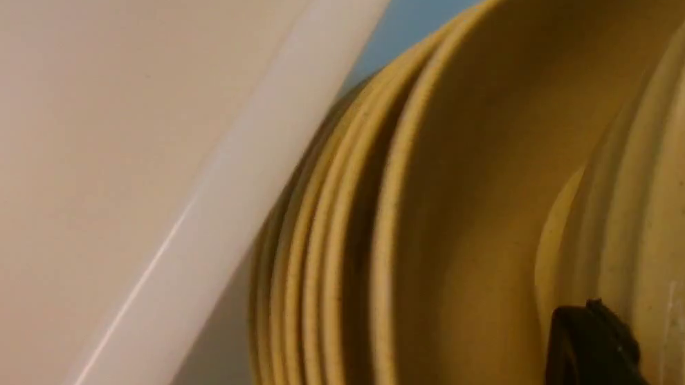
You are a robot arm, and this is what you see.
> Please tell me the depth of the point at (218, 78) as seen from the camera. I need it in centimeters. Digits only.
32.5
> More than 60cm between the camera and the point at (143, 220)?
no
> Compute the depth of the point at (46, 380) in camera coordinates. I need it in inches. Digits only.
10.5
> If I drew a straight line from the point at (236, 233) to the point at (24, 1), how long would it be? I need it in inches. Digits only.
7.8
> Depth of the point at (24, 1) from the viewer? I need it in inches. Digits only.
11.7
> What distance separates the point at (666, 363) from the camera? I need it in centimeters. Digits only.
9.2
